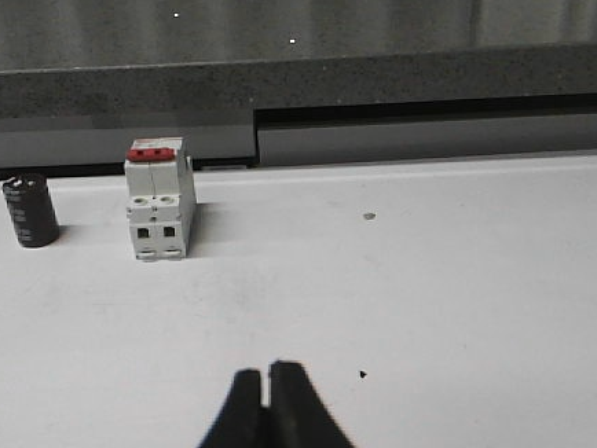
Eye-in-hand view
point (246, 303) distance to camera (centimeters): 42.0
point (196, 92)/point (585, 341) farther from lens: point (196, 92)
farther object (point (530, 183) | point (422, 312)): point (530, 183)
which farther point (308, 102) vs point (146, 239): point (308, 102)
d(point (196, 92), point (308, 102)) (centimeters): 9.0
